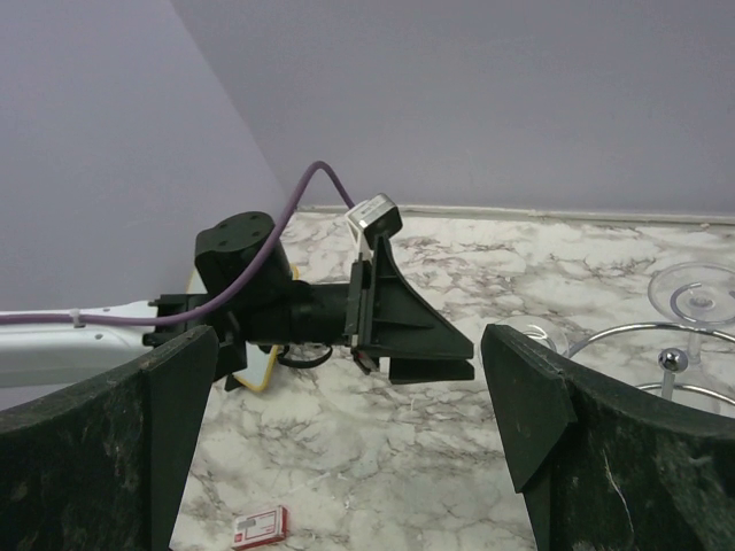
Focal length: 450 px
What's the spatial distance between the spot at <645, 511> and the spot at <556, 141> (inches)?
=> 29.5 in
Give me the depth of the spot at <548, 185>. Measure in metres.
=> 0.789 m
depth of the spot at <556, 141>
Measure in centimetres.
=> 72.3 cm
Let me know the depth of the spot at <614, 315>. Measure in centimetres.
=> 61.8 cm
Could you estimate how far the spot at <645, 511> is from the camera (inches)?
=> 2.6 in
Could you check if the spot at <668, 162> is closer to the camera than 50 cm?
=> no
